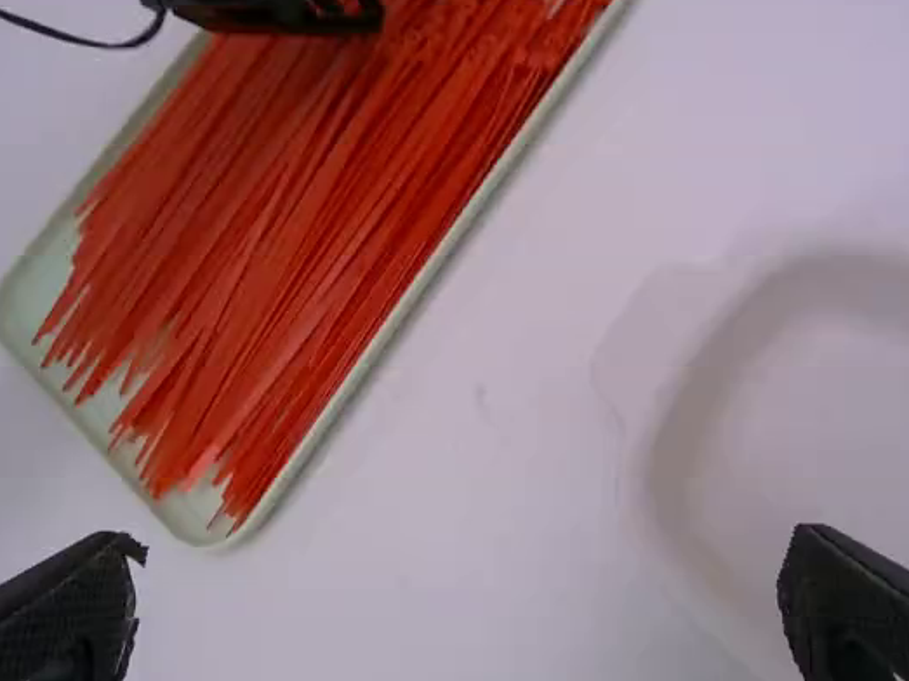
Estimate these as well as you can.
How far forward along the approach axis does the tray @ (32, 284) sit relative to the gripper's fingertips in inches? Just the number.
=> 12.6
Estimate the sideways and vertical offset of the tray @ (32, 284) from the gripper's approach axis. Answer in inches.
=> left by 10.6, down by 3.7
